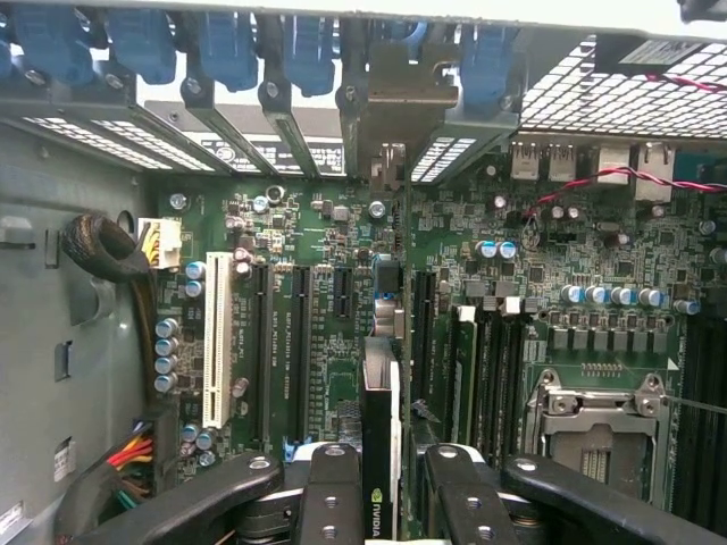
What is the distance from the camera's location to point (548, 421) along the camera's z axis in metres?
0.227

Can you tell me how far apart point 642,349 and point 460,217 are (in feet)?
0.378

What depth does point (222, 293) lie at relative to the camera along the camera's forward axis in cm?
21.6

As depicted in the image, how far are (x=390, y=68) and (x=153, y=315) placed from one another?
0.572 feet

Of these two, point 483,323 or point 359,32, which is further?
point 483,323

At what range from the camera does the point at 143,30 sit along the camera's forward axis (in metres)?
0.099

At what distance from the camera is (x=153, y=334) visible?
0.736 ft

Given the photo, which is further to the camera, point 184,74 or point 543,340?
point 543,340

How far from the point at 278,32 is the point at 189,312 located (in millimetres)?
157

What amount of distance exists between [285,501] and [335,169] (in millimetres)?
152

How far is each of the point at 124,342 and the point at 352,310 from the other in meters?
0.110

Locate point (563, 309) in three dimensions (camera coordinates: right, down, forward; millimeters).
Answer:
(104, 16, 229)

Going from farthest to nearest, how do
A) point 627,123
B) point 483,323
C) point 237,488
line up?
point 483,323, point 627,123, point 237,488

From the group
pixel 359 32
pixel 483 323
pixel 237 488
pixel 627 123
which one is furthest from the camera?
pixel 483 323

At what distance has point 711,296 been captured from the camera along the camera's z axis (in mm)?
229

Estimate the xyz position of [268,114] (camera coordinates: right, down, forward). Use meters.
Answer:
(-0.025, -0.044, 0.120)

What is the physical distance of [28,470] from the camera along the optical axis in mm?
153

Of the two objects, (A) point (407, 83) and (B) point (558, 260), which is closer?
(A) point (407, 83)

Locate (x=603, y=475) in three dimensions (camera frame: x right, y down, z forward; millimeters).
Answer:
(127, 104, 233)

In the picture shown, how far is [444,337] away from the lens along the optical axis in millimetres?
229

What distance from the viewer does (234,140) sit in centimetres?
15.3

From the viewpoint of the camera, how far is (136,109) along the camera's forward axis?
12.0cm
